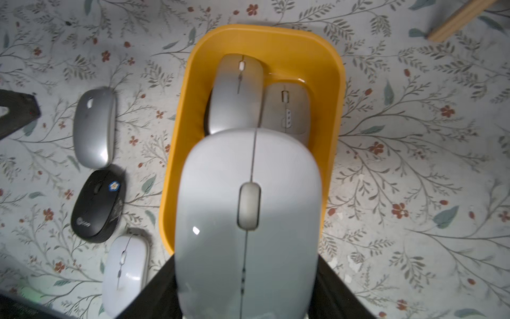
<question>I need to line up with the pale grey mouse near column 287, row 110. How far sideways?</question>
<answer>4.4 centimeters to the right</answer>
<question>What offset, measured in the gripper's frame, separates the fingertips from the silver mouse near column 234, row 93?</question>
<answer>1.6 centimeters to the left, 5.7 centimeters up, 14.4 centimeters forward</answer>
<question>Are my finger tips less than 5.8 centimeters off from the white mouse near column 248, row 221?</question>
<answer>yes</answer>
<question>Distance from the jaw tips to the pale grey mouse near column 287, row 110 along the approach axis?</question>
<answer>14.5 centimeters</answer>
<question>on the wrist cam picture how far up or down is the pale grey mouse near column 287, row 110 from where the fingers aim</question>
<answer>3.9 centimeters up</answer>
